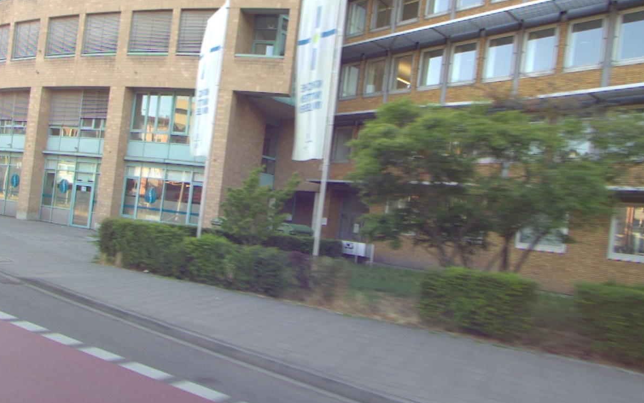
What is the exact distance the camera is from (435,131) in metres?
8.83

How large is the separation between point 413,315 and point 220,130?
15.3 m

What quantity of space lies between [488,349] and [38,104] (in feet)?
84.6

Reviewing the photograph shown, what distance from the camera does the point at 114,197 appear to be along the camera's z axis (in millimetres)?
23979

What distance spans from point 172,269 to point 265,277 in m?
2.48

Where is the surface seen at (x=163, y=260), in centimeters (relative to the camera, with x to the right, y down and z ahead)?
(-352, 126, 1129)

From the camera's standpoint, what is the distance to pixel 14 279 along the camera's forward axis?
9736 mm

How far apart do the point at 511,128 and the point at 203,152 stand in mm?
8359

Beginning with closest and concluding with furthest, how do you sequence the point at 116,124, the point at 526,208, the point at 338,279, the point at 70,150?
1. the point at 338,279
2. the point at 526,208
3. the point at 116,124
4. the point at 70,150

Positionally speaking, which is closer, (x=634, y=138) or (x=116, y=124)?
(x=634, y=138)

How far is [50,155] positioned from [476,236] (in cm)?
2246

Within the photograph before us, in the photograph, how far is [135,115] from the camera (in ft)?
81.6

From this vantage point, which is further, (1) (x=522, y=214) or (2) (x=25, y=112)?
(2) (x=25, y=112)

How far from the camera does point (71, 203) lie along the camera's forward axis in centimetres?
2535

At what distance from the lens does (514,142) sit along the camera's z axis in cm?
912

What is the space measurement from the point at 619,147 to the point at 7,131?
31.5 meters

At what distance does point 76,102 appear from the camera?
25863 mm

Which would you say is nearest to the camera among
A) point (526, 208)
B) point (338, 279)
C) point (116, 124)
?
point (338, 279)

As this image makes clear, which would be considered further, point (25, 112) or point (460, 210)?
point (25, 112)

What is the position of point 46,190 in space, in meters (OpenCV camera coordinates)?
(-14.71, -0.57, 26.54)

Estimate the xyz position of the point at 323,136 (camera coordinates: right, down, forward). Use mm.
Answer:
(-2, -1436, 12344)

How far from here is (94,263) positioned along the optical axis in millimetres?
12864

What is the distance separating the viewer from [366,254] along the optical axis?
21250mm
